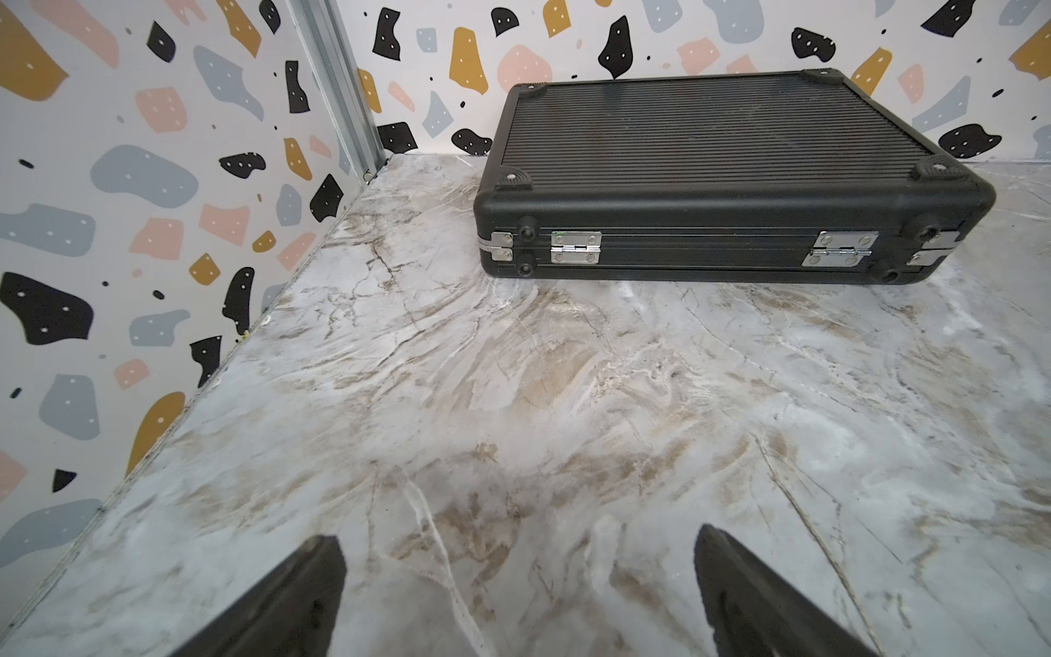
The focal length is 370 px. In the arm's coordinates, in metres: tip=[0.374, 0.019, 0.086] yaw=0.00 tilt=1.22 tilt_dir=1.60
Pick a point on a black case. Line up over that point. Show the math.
Black case: at (753, 176)
Spot straight below the gripper: (532, 606)
Offset right in the image ≈ 0.143 m
Offset up in the image ≈ 0.195 m
Image right, in the arm's axes = (cos(yaw), sin(yaw)) = (cos(0.00), sin(0.00)) = (1.000, 0.000)
Image up, in the arm's axes = (-sin(yaw), cos(yaw)) = (0.000, 1.000)
Move = offset right · image right + offset up · image up = 0.143 · (1.000, 0.000) + 0.195 · (0.000, 1.000) = (0.143, 0.195) m
Target = tip + move = (0.374, 0.019) + (0.143, 0.195) = (0.517, 0.214) m
Distance to move = √(0.143² + 0.195²) = 0.242 m
Already lined up (within 0.02 m)? 0.242 ≥ 0.02, so no
